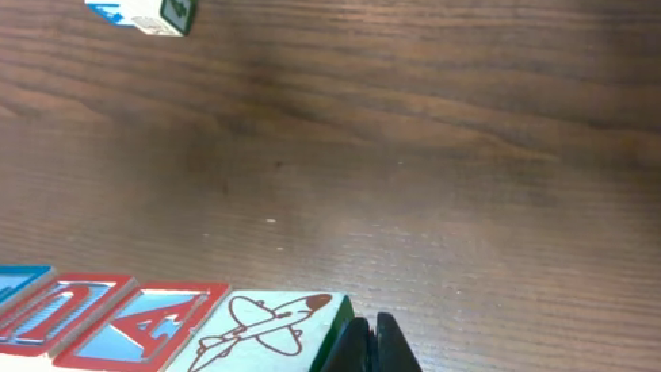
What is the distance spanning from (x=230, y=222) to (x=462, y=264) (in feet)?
0.47

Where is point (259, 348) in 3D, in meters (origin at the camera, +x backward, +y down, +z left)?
(-0.090, 0.033, 0.014)

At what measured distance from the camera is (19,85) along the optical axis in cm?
34.2

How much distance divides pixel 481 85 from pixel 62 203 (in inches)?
11.34

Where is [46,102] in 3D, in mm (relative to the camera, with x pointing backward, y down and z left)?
(-333, -61, 206)

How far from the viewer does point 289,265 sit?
10.36 inches

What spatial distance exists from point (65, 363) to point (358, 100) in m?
0.21

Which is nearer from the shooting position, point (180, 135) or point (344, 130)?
point (344, 130)

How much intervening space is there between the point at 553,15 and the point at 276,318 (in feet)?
0.79

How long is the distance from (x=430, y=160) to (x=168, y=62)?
19.2 cm

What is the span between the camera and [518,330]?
22.4 cm

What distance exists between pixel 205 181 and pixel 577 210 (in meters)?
0.22

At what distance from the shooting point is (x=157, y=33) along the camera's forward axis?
31.1 cm

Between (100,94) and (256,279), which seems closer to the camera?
(256,279)

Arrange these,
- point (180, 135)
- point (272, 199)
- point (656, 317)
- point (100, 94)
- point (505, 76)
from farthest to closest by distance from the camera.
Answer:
point (100, 94) → point (180, 135) → point (272, 199) → point (505, 76) → point (656, 317)

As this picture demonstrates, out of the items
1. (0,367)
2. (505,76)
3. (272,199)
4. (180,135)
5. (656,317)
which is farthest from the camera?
(180,135)

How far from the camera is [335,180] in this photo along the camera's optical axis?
0.867 ft

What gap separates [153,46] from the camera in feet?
1.04

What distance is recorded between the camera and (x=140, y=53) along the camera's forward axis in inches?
12.51

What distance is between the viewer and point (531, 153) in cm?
23.7

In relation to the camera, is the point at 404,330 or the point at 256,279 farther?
the point at 256,279

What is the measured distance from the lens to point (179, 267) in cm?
28.2

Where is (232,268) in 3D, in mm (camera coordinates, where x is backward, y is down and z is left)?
(-272, 51, 60)
